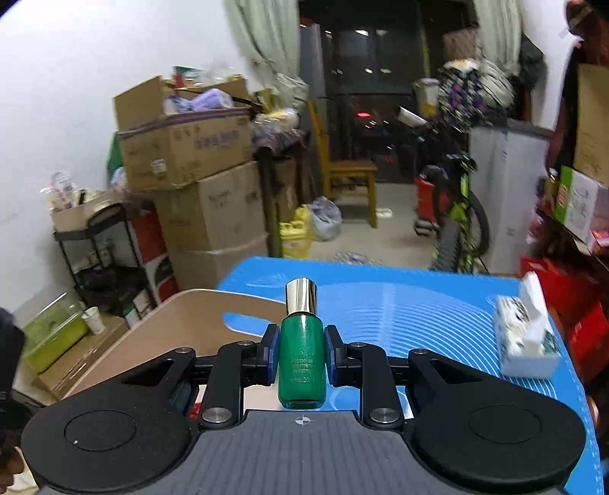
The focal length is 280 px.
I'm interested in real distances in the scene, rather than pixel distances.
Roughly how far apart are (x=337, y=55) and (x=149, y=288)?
2.92 metres

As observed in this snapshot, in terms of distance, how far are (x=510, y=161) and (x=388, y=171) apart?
202.9 centimetres

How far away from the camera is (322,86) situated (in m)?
1.94

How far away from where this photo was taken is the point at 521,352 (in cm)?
27.9

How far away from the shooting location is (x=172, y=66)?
4.201ft

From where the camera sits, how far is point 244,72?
1.58m

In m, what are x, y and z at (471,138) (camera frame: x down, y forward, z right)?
(-0.831, 1.452, 1.081)

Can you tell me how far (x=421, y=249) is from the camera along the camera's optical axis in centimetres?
161.3

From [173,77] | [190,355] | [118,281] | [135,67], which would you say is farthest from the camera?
[173,77]

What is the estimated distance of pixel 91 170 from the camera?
0.98 meters

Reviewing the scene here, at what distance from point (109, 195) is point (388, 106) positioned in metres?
2.79

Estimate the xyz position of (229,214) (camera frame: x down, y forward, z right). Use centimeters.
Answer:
(-19.7, 102.0, -27.5)

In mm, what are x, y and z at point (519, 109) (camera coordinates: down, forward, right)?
(-1138, 1350, 1561)

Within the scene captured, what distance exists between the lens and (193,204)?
0.88 m

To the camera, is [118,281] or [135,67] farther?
[135,67]

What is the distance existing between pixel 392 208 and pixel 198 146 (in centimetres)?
184.6

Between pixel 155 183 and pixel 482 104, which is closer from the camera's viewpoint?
pixel 155 183

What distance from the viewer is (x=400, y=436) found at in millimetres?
50

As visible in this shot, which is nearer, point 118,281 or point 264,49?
point 118,281

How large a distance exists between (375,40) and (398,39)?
0.26m

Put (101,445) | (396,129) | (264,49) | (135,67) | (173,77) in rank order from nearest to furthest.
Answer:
1. (101,445)
2. (135,67)
3. (173,77)
4. (264,49)
5. (396,129)

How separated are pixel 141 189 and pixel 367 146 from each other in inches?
103.39

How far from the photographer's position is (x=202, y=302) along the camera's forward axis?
354 millimetres
